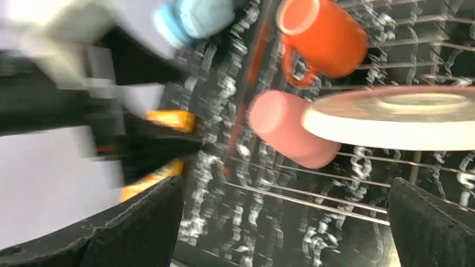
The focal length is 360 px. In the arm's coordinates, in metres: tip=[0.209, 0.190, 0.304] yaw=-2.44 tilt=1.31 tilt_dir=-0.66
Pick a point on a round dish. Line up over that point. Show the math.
Round dish: pixel (427, 117)
Spot straight below the gripper: (458, 239)
Offset right in the picture ≈ 0.034 m, after correcting for the viewing angle (in raw pixels, the point is left of the landing spot)
Offset up in the picture ≈ 0.063 m
Picture right, in the arm's axes = (cos(yaw), sin(yaw)) = (cos(-2.44), sin(-2.44)) = (-0.764, -0.645)
Picture up, in the arm's axes = (-sin(yaw), cos(yaw)) = (0.645, -0.764)
Move = offset right * picture right + offset up * picture up = 0.034 * (-0.764, -0.645) + 0.063 * (0.645, -0.764) = (0.015, -0.070) m
New position = tip + move = (0.209, 0.190) + (0.015, -0.070) = (0.224, 0.120) m
Length of the move = sqrt(0.015^2 + (-0.070)^2) = 0.072 m
Already lined up (within 0.02 m)? 0.072 >= 0.02, so no
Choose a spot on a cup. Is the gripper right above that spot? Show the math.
Cup: pixel (317, 29)
Spot straight below the gripper: (458, 239)
Offset right in the picture ≈ -0.087 m
Offset up in the picture ≈ 0.232 m
Picture right, in the arm's axes = (cos(yaw), sin(yaw)) = (cos(-2.44), sin(-2.44)) = (-0.764, -0.645)
Picture up, in the arm's axes = (-sin(yaw), cos(yaw)) = (0.645, -0.764)
Move = offset right * picture right + offset up * picture up = -0.087 * (-0.764, -0.645) + 0.232 * (0.645, -0.764) = (0.216, -0.121) m
New position = tip + move = (0.209, 0.190) + (0.216, -0.121) = (0.425, 0.069) m
Length of the move = sqrt(0.216^2 + (-0.121)^2) = 0.248 m
Lined up (within 0.02 m)? 0.248 >= 0.02, so no
